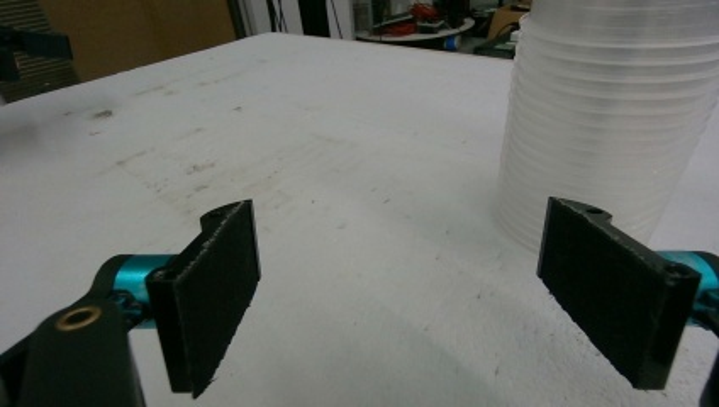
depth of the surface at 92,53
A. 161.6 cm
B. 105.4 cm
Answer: A
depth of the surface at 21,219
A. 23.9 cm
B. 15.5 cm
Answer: A
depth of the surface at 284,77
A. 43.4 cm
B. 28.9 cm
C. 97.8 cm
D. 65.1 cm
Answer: A
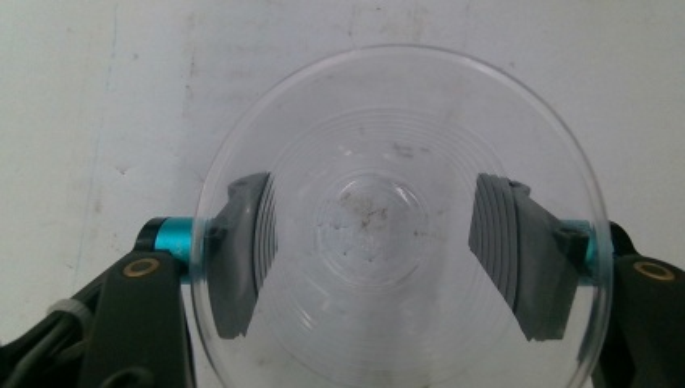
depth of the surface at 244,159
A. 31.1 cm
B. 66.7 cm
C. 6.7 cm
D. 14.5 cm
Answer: D
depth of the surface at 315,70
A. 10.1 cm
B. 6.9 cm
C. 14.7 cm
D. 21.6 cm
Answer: C
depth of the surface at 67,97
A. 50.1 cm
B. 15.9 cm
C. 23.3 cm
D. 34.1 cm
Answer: B
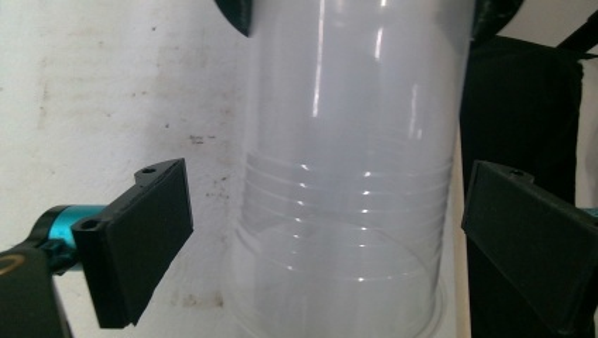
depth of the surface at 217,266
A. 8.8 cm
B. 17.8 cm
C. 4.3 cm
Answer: B
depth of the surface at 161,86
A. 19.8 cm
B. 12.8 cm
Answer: A
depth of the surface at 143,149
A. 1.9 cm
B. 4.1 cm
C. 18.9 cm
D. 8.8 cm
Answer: C
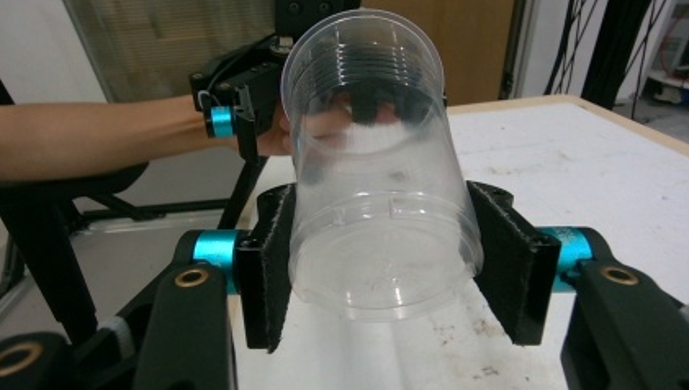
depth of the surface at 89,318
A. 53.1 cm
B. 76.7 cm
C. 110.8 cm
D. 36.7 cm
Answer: A
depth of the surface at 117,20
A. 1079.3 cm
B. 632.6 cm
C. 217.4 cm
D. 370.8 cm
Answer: C
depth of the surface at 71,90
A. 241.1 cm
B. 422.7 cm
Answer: A
